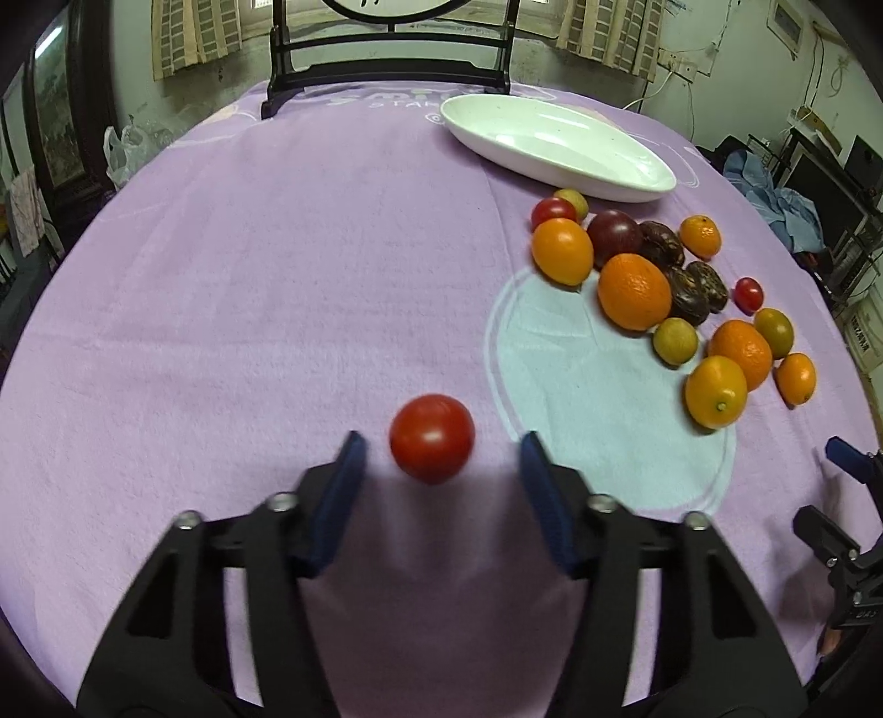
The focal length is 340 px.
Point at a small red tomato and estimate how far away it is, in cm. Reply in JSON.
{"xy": [434, 429], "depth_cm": 10.4}
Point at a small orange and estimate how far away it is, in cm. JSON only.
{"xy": [700, 235], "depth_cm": 21.8}
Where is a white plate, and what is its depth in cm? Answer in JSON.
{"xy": [556, 146], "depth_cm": 31.5}
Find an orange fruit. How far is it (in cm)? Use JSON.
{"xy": [633, 288], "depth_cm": 15.1}
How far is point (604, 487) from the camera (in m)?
0.119
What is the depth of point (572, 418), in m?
0.137
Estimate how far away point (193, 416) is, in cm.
11.9
